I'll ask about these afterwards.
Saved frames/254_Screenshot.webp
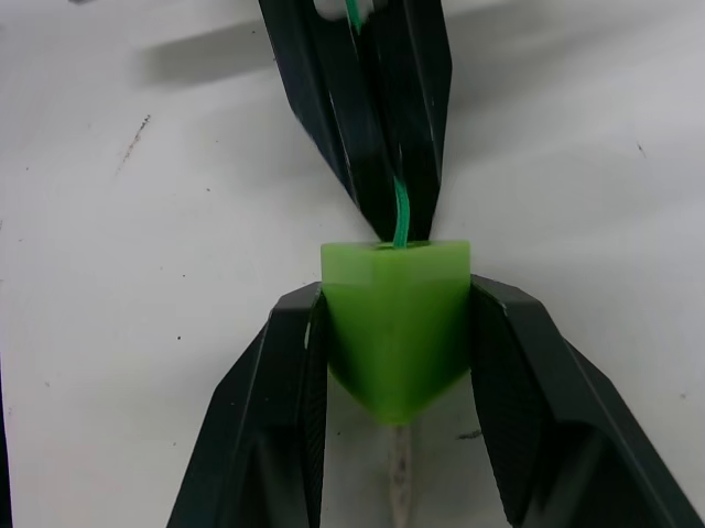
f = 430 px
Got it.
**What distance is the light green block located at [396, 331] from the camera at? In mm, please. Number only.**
74

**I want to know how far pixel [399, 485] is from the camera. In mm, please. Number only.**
87

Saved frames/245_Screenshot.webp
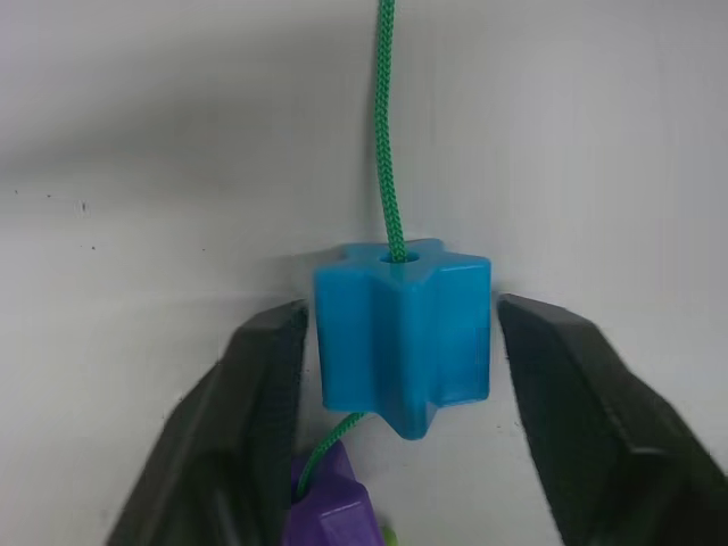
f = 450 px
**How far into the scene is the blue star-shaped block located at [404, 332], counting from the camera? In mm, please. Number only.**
78

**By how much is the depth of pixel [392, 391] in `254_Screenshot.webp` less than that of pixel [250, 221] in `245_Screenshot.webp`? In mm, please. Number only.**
23

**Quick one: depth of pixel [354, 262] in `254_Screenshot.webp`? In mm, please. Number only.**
79

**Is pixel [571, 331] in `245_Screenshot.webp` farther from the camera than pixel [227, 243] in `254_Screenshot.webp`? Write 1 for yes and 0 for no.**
0

